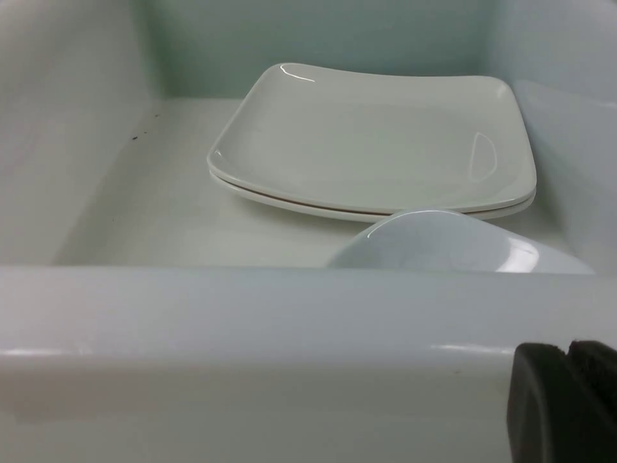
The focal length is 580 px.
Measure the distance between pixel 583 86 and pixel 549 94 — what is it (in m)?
0.052

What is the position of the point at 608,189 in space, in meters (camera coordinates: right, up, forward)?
(0.177, 0.025, 0.338)

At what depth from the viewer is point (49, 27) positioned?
38.0cm

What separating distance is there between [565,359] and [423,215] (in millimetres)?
226

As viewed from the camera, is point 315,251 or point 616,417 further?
point 315,251

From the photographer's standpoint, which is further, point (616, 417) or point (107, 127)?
point (107, 127)

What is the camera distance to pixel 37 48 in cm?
36.5

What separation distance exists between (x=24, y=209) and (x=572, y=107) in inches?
13.96

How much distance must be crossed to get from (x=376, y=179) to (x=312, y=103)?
0.448 feet

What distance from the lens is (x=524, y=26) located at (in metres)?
0.479

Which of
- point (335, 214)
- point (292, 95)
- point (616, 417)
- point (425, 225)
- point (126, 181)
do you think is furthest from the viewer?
point (292, 95)

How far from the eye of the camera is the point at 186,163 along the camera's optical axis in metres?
0.476

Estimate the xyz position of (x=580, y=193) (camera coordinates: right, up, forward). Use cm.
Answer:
(17.7, 2.4, 37.1)

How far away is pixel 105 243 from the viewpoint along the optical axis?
15.47 inches

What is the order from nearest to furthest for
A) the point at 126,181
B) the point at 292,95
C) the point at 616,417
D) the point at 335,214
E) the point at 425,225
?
the point at 616,417, the point at 425,225, the point at 335,214, the point at 126,181, the point at 292,95

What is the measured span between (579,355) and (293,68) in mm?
493

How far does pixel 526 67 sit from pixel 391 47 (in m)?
0.135

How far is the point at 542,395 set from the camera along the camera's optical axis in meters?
0.095

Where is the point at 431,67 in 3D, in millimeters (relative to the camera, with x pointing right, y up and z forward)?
(120, 160, 563)

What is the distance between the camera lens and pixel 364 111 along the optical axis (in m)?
0.520

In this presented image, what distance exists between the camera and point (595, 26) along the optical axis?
1.183 feet

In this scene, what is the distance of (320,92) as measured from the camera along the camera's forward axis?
21.43 inches

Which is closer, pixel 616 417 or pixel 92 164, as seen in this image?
pixel 616 417
